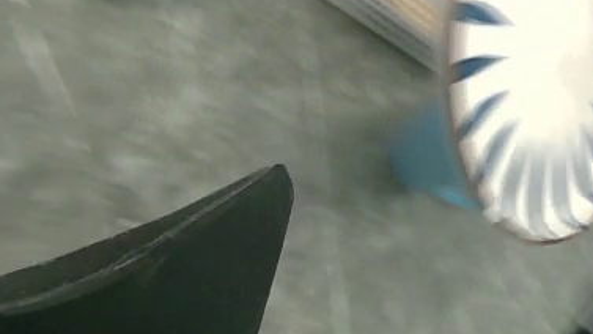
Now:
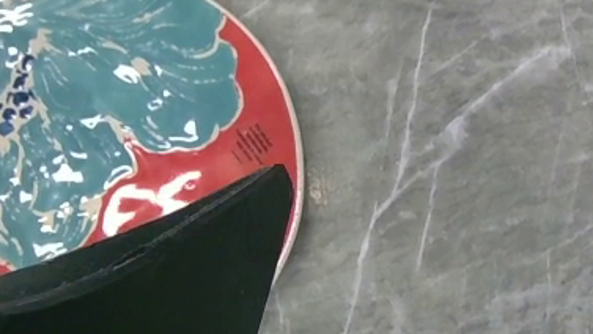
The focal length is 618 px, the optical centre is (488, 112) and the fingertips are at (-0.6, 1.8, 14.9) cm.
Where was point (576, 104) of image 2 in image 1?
[39, 221]
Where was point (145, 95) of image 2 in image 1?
out of view
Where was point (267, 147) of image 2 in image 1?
out of view
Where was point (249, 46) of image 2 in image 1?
out of view
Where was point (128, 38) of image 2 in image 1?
out of view
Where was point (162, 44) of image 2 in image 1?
out of view
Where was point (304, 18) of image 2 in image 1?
out of view
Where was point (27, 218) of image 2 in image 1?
out of view
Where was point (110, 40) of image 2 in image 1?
out of view
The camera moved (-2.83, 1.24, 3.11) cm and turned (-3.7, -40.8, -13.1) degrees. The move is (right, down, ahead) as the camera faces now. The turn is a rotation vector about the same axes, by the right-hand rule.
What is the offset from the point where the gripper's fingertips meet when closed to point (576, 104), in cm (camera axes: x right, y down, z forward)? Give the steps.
In image 1: (39, 221)
Lens distortion: too large to triangulate
Depth by eye ≈ 38.0 cm
Right of the camera = (x − centre x) × depth / focal length = (576 − 488) × 38.0 / 618 = 5.4 cm
Down from the camera = (y − centre y) × depth / focal length = (104 − 112) × 38.0 / 618 = -0.5 cm
From the fingertips = (right, down, depth) − fingertips = (5.4, -0.5, 38.0) − (-0.6, 1.8, 14.9) = (6.0, -2.3, 23.1) cm
Is that point where the fingertips would close? no
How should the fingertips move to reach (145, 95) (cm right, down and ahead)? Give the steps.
In image 1: out of view, so can't triangulate
Depth by eye ≈ 30.0 cm
Right of the camera ≈ -16.8 cm
Down from the camera ≈ -0.9 cm
From the fingertips = (right, down, depth) − fingertips = (-16.8, -0.9, 30.0) − (-0.6, 1.8, 14.9) = (-16.2, -2.7, 15.1) cm
Is that point where the fingertips would close? no
